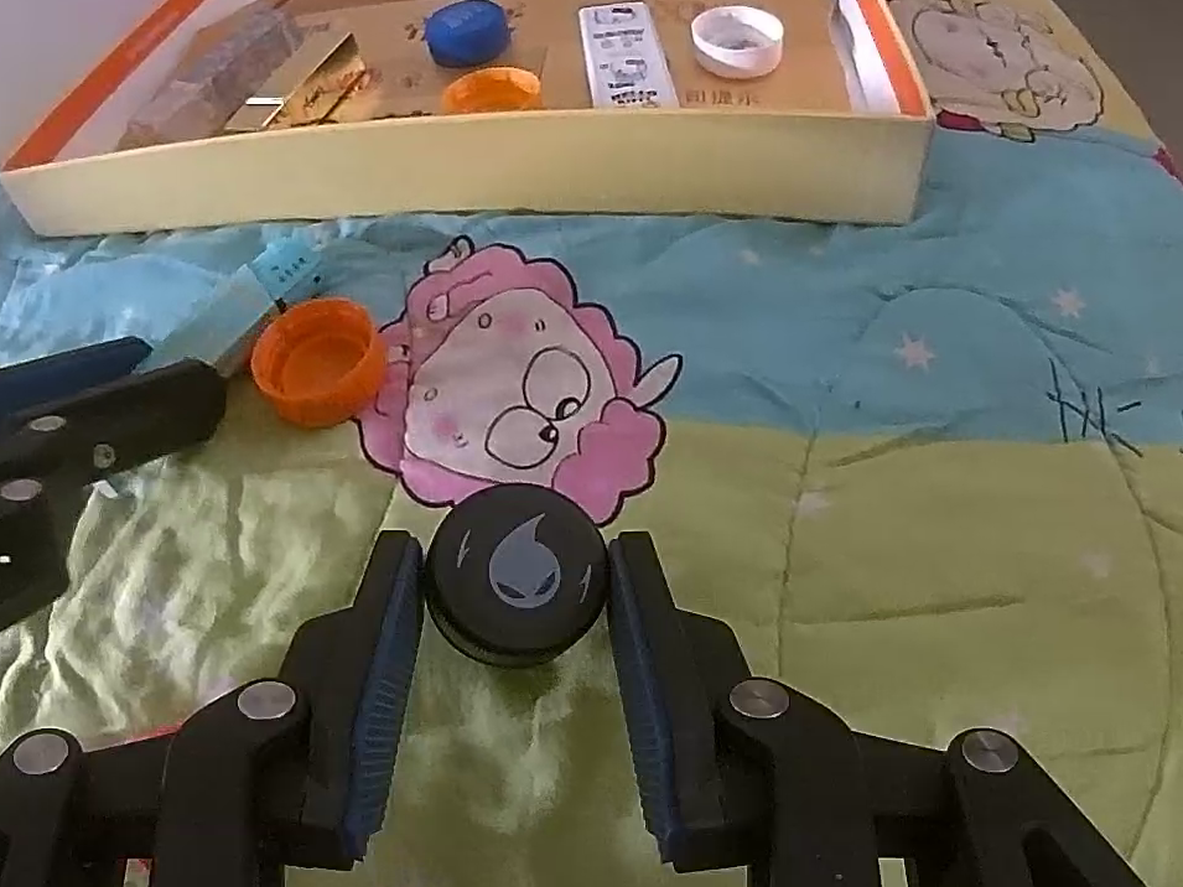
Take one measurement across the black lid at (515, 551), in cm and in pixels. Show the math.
Physical size ≈ 2.9 cm
Edge pixels: (515, 485), (515, 667)
Size in the image = 667 - 485 = 182 px
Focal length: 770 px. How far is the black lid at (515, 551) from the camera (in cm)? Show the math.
Depth = focal length · physical size / size in the image = 770 · 2.9 / 182 = 12.3 cm
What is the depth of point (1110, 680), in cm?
9.9
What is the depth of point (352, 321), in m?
0.17
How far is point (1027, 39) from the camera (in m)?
0.23
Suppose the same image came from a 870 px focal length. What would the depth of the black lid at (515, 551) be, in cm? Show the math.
Depth = focal length · physical size / size in the image = 870 · 2.9 / 182 = 13.9 cm
